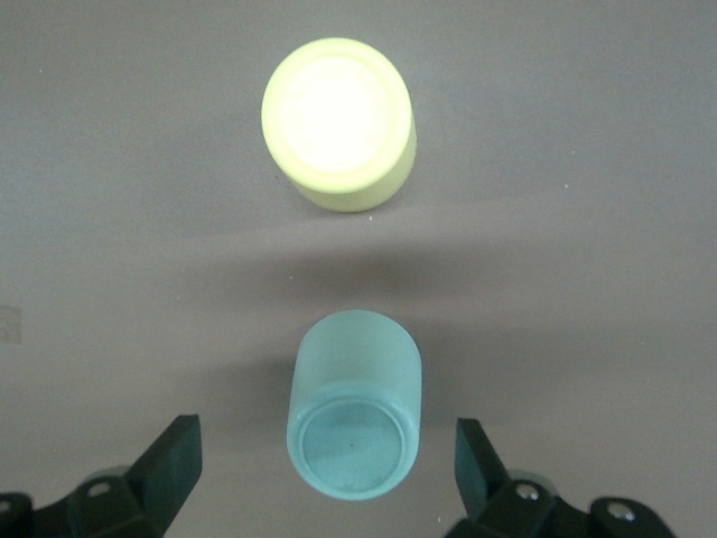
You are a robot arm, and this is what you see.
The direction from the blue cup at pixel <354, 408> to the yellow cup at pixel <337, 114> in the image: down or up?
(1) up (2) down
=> 1
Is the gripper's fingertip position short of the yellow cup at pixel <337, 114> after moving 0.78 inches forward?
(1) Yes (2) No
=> 2
